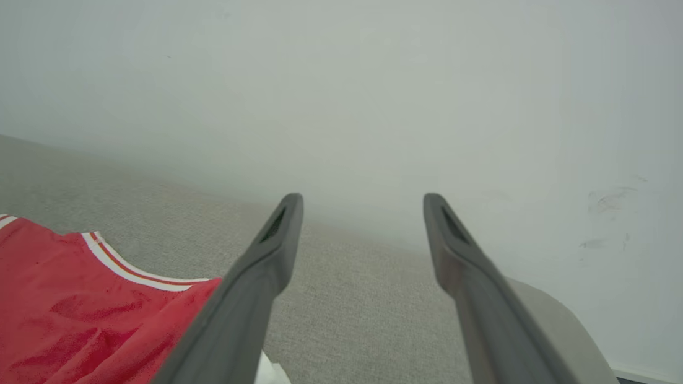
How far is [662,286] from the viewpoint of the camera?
21.14 inches

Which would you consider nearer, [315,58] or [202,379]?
[202,379]

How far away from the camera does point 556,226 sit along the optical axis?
532mm

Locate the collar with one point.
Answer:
[131, 269]

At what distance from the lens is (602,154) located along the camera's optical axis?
46.3cm

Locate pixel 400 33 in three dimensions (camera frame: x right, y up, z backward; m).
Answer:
(0.091, 0.243, -0.454)

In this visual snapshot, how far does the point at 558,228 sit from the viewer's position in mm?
533

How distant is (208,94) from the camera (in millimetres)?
564

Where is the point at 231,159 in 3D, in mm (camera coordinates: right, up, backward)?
(-217, 65, -612)

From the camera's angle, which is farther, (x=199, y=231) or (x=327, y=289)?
(x=199, y=231)

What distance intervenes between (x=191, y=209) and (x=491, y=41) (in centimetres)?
49.3

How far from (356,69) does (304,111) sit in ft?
0.389

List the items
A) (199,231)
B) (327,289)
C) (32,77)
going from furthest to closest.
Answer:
(32,77), (199,231), (327,289)

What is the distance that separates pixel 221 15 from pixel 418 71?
13.25 inches

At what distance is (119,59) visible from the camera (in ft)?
1.877

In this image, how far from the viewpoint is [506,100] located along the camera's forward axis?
18.17 inches

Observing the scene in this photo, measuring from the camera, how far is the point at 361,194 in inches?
23.05

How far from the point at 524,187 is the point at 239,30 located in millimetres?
557
